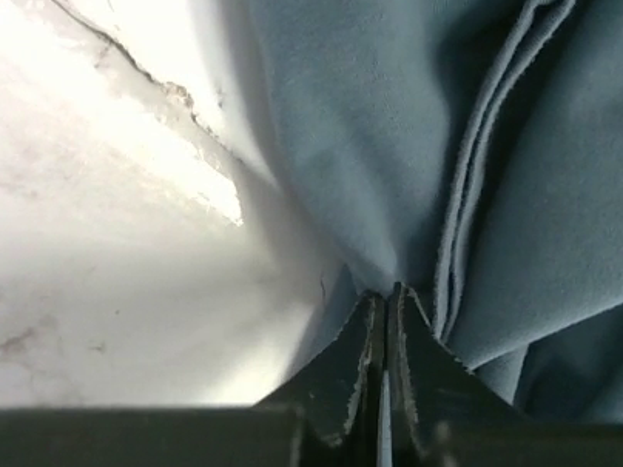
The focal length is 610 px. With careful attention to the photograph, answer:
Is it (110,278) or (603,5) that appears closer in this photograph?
(110,278)

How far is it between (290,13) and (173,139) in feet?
0.109

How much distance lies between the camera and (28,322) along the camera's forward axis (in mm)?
111

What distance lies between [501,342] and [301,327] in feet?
0.170

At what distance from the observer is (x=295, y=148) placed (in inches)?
5.05

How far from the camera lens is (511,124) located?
159mm

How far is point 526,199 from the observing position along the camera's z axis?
0.152 meters

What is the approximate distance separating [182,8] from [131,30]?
1.1 centimetres

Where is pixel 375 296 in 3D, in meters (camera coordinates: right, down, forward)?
(0.015, 0.015, 0.141)

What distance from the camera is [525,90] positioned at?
0.157m

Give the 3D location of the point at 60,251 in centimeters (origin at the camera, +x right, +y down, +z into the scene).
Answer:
(-4.3, 0.3, 11.2)

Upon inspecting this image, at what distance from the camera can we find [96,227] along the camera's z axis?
0.377ft

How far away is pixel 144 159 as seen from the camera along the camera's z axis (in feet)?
0.387

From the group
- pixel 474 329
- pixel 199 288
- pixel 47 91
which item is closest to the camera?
pixel 47 91

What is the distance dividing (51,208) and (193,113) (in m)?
0.031

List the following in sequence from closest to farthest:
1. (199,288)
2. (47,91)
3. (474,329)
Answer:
(47,91) → (199,288) → (474,329)

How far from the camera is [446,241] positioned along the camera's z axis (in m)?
0.143

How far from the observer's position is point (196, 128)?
12.4 cm

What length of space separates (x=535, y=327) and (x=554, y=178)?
0.128 ft

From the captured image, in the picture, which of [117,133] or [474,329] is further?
[474,329]

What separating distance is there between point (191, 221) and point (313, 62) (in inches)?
1.60

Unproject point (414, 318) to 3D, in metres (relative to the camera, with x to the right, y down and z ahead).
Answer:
(0.021, 0.017, 0.121)

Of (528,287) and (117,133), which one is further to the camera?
(528,287)
